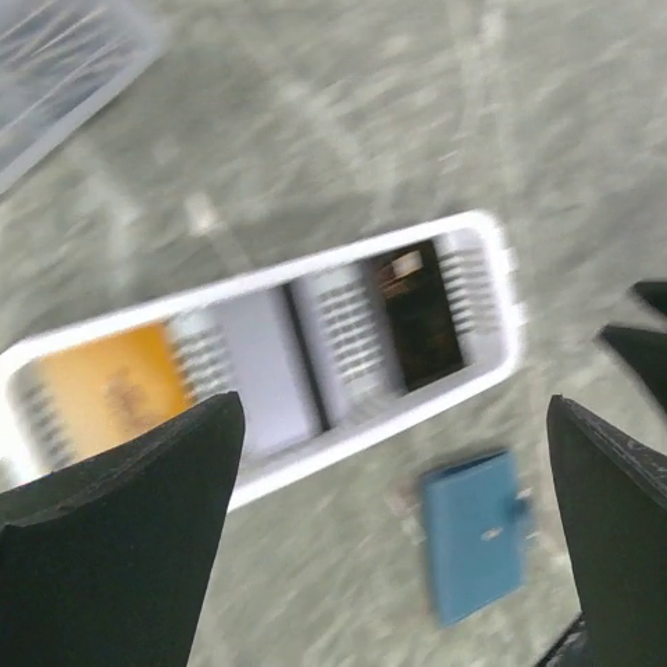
1. If this photo were cut into a left photo and a right photo, which one, right or left, would the gold card at (114, 385) mostly fit into?
a: right
b: left
b
2. Would it be wrong to say the gold card at (114, 385) is in the right half of the picture?
a: yes
b: no
a
3. Nudging the card holder at (474, 503) so it sits further from the image's vertical centre line means moving it which way, left or right?
a: right
b: left
a
